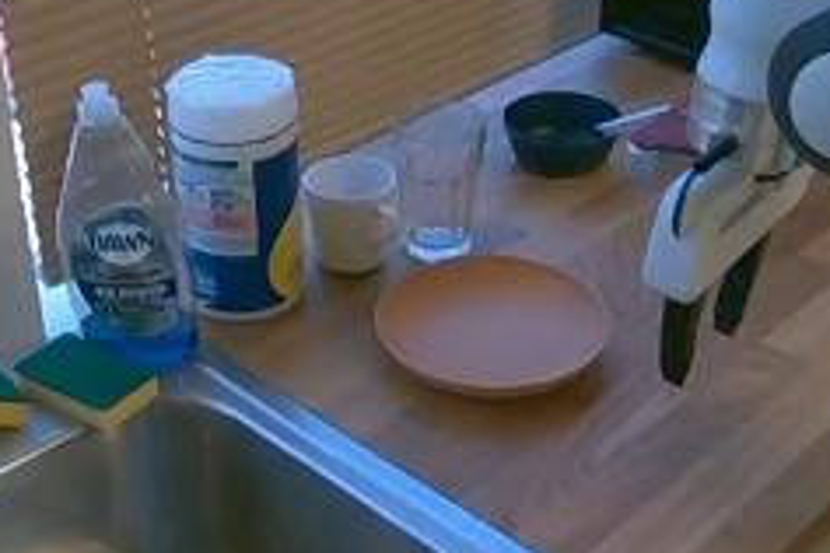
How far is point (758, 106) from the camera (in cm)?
88.6
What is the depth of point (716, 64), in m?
0.899
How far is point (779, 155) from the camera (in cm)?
90.1
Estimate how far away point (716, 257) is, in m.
0.921
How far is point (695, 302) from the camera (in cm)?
94.6
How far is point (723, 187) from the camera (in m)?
0.891
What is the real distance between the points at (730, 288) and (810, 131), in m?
0.287
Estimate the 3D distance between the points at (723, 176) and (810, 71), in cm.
14.5
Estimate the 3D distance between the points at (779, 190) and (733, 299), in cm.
10.4
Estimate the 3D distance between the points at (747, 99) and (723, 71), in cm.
2.4
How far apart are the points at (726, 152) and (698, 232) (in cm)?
5.9
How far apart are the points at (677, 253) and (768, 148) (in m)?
0.089
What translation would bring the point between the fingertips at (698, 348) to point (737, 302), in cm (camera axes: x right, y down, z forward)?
3.2, -3.3, 1.3
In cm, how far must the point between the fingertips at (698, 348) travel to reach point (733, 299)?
4.8
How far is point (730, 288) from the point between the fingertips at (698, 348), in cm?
5.2
